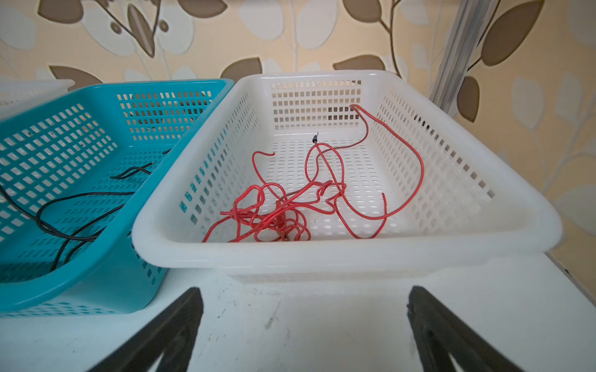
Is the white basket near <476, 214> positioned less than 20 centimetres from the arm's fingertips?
yep
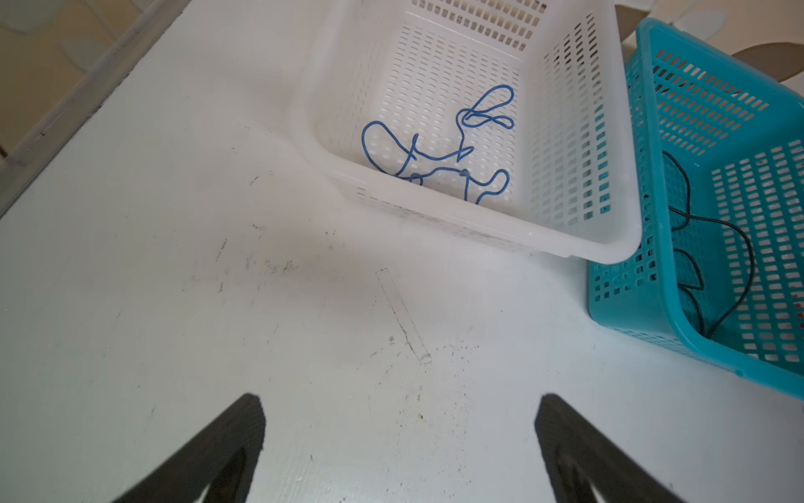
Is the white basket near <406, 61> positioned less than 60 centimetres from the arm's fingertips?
yep
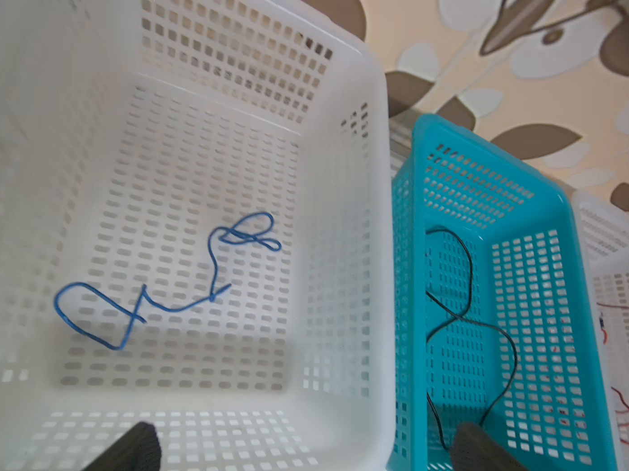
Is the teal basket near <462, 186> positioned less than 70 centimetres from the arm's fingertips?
yep
